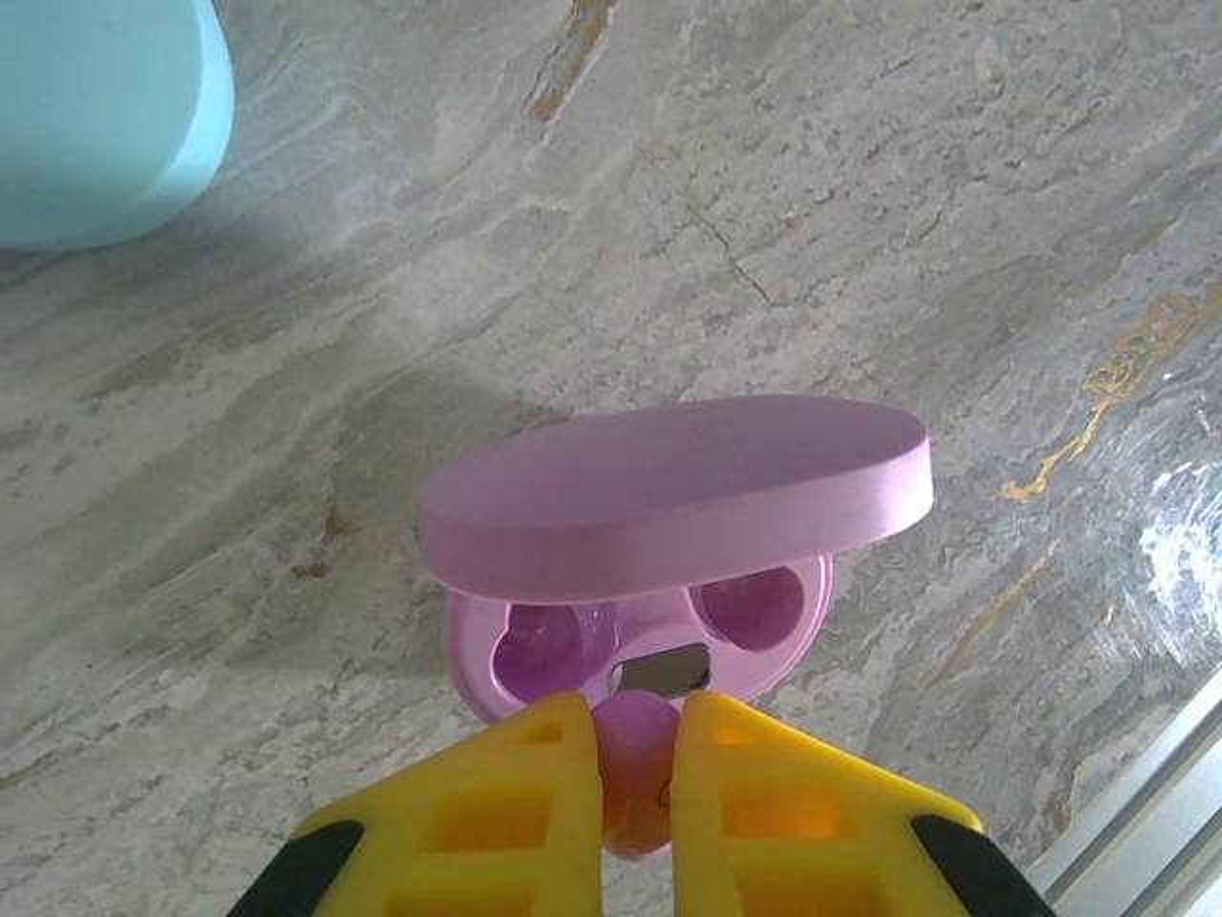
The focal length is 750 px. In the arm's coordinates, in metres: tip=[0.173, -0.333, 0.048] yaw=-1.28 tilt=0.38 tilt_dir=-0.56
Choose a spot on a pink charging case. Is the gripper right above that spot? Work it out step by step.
Pink charging case: pixel (669, 493)
Spot straight below the gripper: (598, 682)
Offset right in the image ≈ -0.001 m
Offset up in the image ≈ 0.036 m
Image right, in the arm's axes = (cos(yaw), sin(yaw)) = (cos(-1.28), sin(-1.28)) = (0.287, -0.958)
Image up, in the arm's axes = (-sin(yaw), cos(yaw)) = (0.958, 0.287)
Move = offset right · image right + offset up · image up = -0.001 · (0.287, -0.958) + 0.036 · (0.958, 0.287) = (0.034, 0.011) m
Target = tip + move = (0.173, -0.333) + (0.034, 0.011) = (0.207, -0.322) m
Distance to move = √(0.034² + 0.011²) = 0.036 m
Lined up (within 0.02 m)? 0.036 ≥ 0.02, so no
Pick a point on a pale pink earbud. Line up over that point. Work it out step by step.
Pale pink earbud: pixel (638, 765)
Spot straight below the gripper: (598, 682)
Offset right in the image ≈ -0.003 m
Offset up in the image ≈ 0.007 m (as if seen from straight overhead; perspective puts the point's pixel below the landing spot)
Image right, in the arm's axes = (cos(yaw), sin(yaw)) = (cos(-1.28), sin(-1.28)) = (0.287, -0.958)
Image up, in the arm's axes = (-sin(yaw), cos(yaw)) = (0.958, 0.287)
Move = offset right · image right + offset up · image up = -0.003 · (0.287, -0.958) + 0.007 · (0.958, 0.287) = (0.006, 0.005) m
Target = tip + move = (0.173, -0.333) + (0.006, 0.005) = (0.179, -0.328) m
Distance to move = √(0.006² + 0.005²) = 0.008 m
Lined up already (within 0.02 m)? 0.008 < 0.02, so yes
